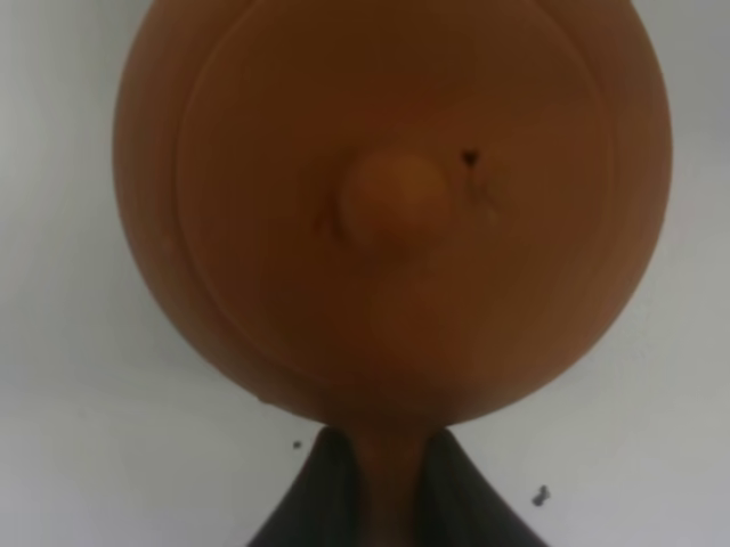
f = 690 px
Could you estimate how far pixel (684, 466) is from the camera?

17.6 centimeters

Of pixel (704, 368) and pixel (262, 499), which sits deeper in the scene?

pixel (262, 499)

what is distance of pixel (687, 320) to the camera

16.7 centimeters

Could you estimate how far pixel (98, 483) is from the camera?

19.9 centimeters

Estimate depth: pixel (248, 513).

19.6 centimeters

depth from camera for pixel (722, 515)

17.7 centimeters

